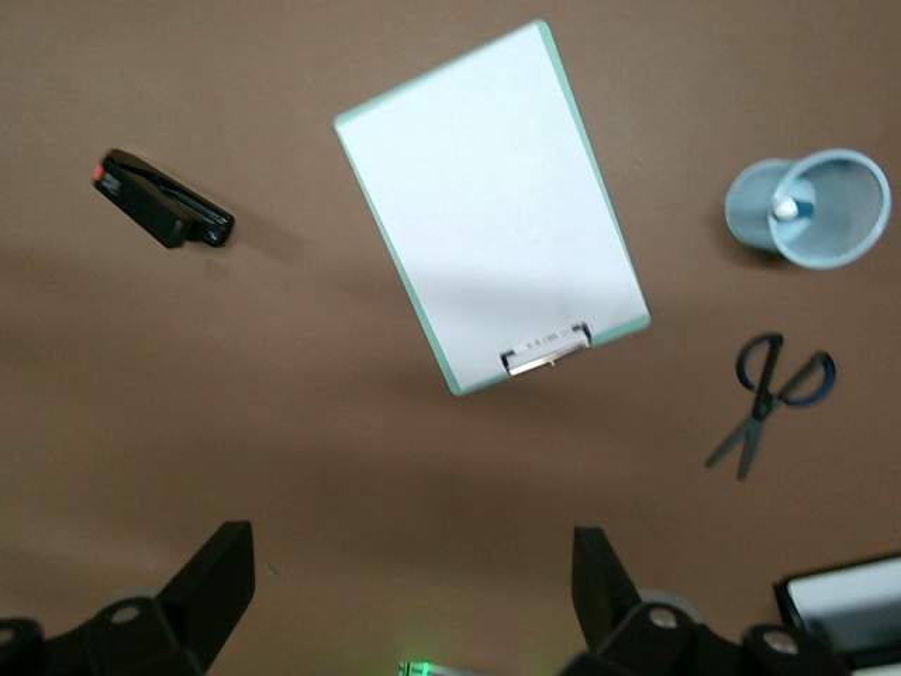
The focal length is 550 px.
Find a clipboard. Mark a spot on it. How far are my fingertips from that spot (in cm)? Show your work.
Where the fingertips would meet: pixel (418, 538), depth ≈ 16.4 cm
Clipboard: pixel (473, 162), depth ≈ 53.2 cm
Forward = object depth − fingertip depth = 53.2 − 16.4 = 36.8 cm
Right of the fingertips ≈ 3.0 cm
Down from the fingertips ≈ -23.4 cm
Total distance = √(forward² + right² + down²) = √(36.8² + 3.0² + (-23.4)²) = 43.7 cm
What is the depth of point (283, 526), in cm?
65.7
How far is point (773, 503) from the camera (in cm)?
59.1
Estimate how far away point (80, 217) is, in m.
0.584
